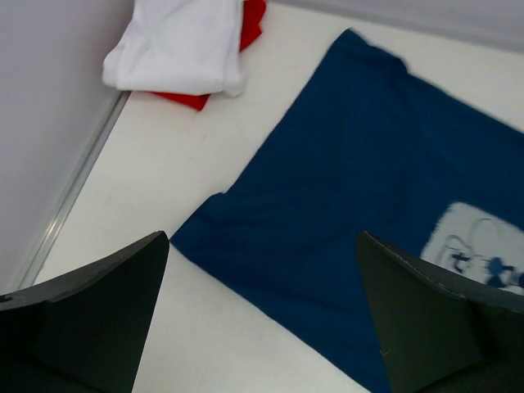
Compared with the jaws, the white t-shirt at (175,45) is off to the left.
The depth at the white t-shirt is 44.7 centimetres.
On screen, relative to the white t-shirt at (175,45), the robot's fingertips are lower.
